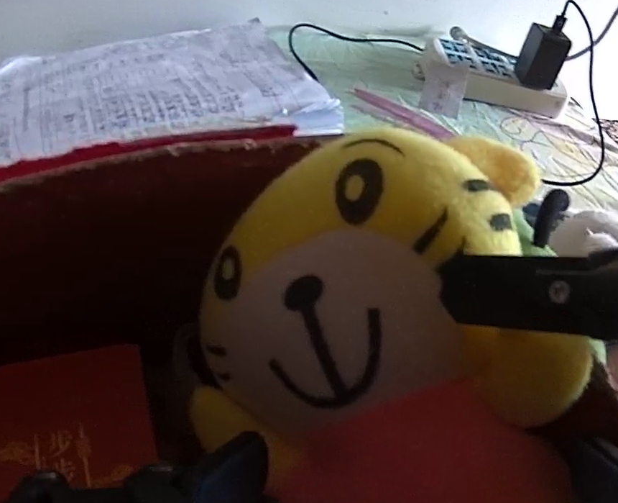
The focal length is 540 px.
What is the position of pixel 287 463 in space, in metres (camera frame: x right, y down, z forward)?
(-0.008, 0.065, 0.158)

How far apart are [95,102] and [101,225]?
263 mm

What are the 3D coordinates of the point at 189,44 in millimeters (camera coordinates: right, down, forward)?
(-128, -208, 505)

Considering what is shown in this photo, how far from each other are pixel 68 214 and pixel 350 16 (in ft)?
1.70

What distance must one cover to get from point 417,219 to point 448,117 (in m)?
0.39

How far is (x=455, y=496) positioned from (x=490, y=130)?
435 mm

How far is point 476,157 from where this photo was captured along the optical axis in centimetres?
16.5

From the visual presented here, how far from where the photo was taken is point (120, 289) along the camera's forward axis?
0.682ft

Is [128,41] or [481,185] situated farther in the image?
[128,41]

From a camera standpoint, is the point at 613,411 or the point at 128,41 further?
the point at 128,41

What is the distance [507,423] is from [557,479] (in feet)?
0.07

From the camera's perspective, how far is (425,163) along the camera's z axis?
15.0cm

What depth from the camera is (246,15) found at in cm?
55.5

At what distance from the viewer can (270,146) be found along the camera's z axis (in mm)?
194

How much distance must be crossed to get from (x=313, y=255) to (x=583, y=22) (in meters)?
0.79

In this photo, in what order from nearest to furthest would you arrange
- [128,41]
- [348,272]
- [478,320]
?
[478,320]
[348,272]
[128,41]

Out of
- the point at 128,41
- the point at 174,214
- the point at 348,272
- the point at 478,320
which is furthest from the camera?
the point at 128,41

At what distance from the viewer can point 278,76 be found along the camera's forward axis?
468mm

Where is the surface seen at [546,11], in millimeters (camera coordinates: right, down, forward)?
(328, -365, 677)

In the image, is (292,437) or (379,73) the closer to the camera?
(292,437)

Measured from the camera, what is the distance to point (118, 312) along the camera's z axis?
8.44 inches

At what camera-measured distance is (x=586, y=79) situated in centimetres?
80.7

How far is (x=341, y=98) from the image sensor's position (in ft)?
1.61
